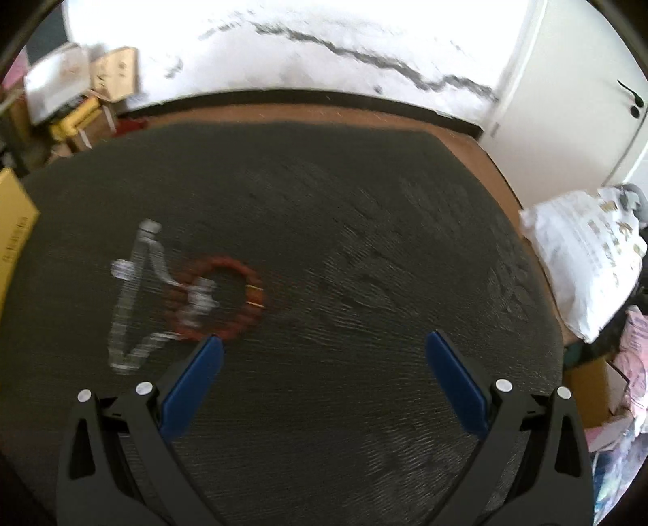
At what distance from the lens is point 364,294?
0.553 feet

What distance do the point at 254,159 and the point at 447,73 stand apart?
4.882ft

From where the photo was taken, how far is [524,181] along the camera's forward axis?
3.182ft

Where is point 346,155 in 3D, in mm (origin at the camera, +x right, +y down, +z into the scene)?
(23, -121, 253)

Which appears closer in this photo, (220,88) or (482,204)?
(482,204)

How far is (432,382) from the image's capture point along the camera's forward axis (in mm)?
140

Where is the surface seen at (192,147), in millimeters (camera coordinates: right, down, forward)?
(-159, -142, 242)

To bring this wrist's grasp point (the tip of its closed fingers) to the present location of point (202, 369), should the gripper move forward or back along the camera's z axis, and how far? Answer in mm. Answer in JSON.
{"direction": "back", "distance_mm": 43}

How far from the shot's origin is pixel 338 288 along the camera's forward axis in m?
0.169

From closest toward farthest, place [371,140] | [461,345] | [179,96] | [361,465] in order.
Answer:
[361,465], [461,345], [371,140], [179,96]

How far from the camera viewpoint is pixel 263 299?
0.159 meters

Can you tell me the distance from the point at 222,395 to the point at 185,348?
0.039 meters

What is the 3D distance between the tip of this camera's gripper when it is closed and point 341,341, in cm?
2.5

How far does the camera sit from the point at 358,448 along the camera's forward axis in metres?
0.116

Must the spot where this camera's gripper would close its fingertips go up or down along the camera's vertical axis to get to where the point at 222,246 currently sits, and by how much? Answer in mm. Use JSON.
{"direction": "up", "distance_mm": 51}

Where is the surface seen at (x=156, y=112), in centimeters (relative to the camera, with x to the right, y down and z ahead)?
(-111.0, -100.3, 111.1)

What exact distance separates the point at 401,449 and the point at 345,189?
0.213 meters

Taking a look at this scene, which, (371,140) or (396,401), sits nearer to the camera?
(396,401)

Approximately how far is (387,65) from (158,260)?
1.472 meters

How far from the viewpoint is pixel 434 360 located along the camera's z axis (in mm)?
96

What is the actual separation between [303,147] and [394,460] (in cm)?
29.4

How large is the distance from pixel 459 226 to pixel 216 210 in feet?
0.741

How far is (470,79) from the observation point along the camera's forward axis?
98.4cm

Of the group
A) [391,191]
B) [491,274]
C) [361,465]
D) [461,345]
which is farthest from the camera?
[391,191]

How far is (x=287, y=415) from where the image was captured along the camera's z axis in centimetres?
12.3

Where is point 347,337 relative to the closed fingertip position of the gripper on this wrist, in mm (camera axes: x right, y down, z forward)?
(13, 9, 23)

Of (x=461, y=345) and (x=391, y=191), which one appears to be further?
(x=391, y=191)
